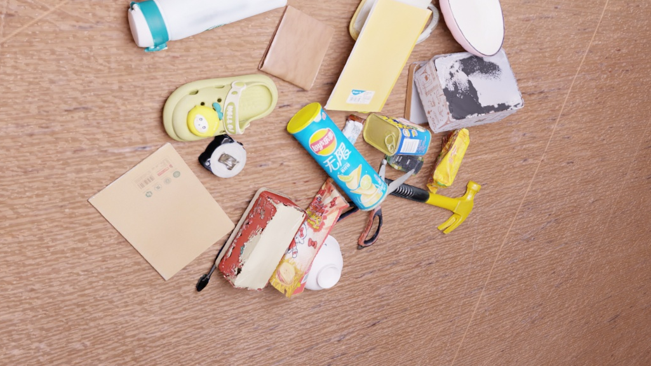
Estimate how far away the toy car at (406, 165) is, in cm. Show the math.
Endpoints: (385, 157), (424, 160)
Real size: about 7.8 cm
Size in the image = sqrt((424 - 385)^2 + (160 - 157)^2) = 39 px
Focal length: about 580 px
Depth = focal length * real size / size in the image = 580 * 7.8 / 39 = 116.0 cm
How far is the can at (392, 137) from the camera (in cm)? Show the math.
Endpoints: (362, 131), (430, 142)
Real size: about 12.7 cm
Size in the image = sqrt((430 - 362)^2 + (142 - 131)^2) = 69 px
Depth = focal length * real size / size in the image = 580 * 12.7 / 69 = 106.8 cm
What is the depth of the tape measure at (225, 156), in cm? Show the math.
Endpoints: (238, 141), (212, 173)
Real size: about 6.7 cm
Size in the image = sqrt((238 - 212)^2 + (173 - 141)^2) = 41 px
Depth = focal length * real size / size in the image = 580 * 6.7 / 41 = 94.8 cm
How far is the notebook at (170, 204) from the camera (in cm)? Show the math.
Endpoints: (127, 170), (197, 257)
Real size: about 18.2 cm
Size in the image = sqrt((197 - 127)^2 + (257 - 170)^2) = 112 px
Depth = focal length * real size / size in the image = 580 * 18.2 / 112 = 94.2 cm
